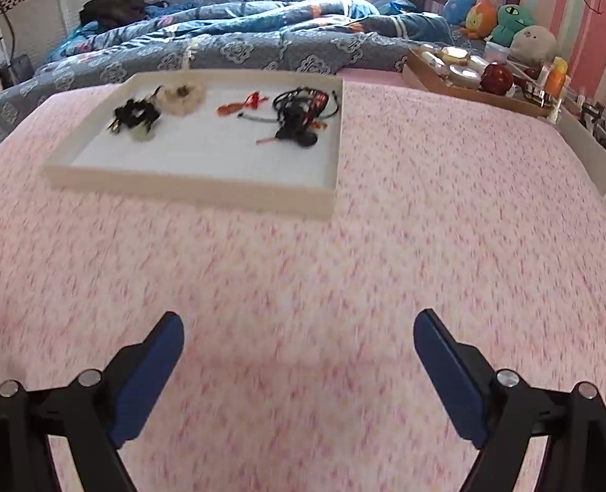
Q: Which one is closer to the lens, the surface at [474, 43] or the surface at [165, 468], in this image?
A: The surface at [165, 468] is the nearer one.
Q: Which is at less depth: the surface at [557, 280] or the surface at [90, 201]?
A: The surface at [557, 280] is nearer the lens.
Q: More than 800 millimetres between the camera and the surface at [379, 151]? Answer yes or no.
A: no
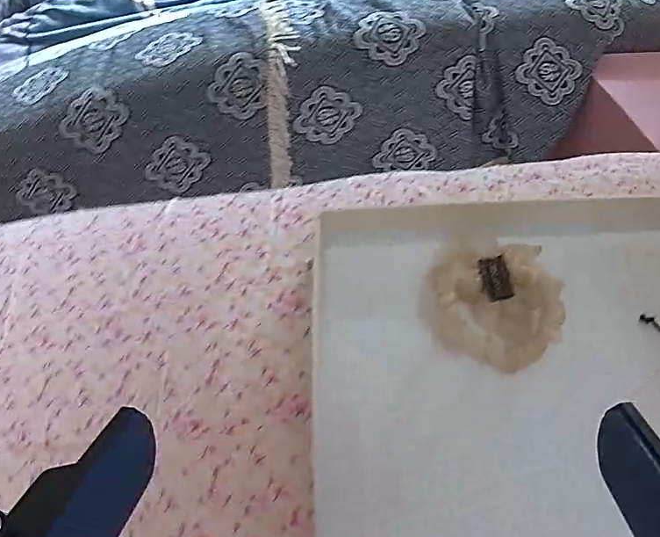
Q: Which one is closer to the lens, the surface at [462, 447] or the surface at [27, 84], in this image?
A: The surface at [462, 447] is the nearer one.
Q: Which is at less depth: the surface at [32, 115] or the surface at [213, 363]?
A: The surface at [213, 363] is nearer the lens.
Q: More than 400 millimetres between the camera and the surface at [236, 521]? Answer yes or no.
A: no
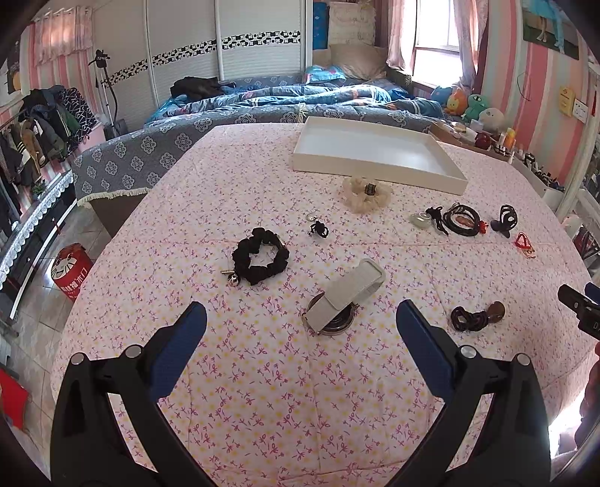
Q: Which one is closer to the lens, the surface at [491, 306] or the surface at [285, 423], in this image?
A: The surface at [285, 423] is the nearer one.
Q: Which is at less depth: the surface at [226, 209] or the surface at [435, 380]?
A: The surface at [435, 380] is nearer the lens.
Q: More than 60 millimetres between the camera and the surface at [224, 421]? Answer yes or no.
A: yes
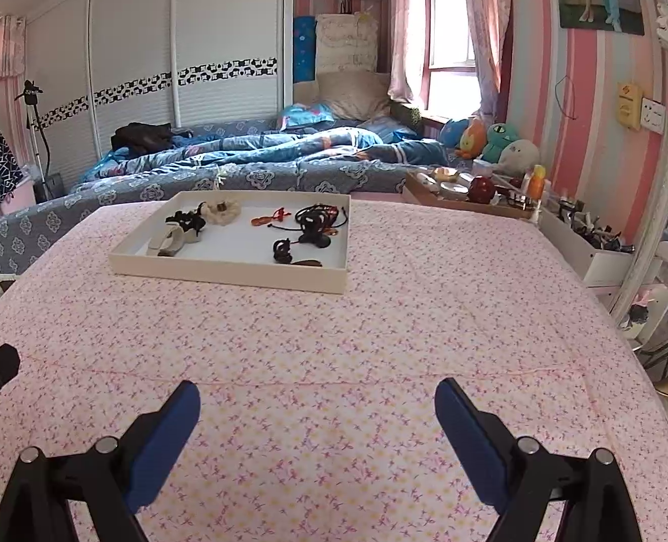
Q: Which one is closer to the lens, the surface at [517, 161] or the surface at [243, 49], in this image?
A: The surface at [517, 161] is the nearer one.
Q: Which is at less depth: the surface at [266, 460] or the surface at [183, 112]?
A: The surface at [266, 460] is nearer the lens.
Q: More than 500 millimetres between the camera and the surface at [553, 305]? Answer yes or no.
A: no
